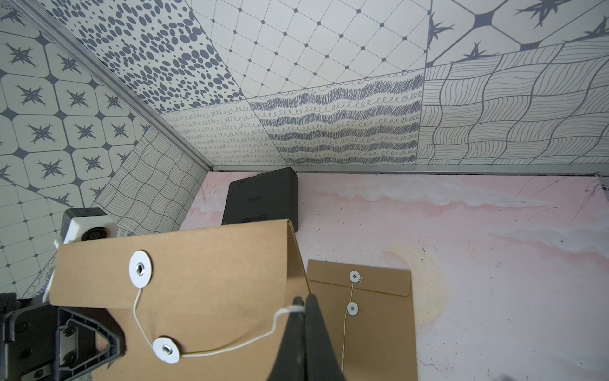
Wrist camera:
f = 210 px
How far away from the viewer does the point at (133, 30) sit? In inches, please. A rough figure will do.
Roughly 19 in from the viewpoint.

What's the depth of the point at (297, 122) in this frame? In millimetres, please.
584 mm or so.

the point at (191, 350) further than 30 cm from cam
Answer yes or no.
no

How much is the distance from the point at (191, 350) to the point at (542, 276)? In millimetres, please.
The distance is about 569 mm.

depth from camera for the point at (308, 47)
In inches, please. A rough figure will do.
It's roughly 16 in from the lens.

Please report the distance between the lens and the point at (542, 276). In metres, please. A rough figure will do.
Roughly 0.39 m.

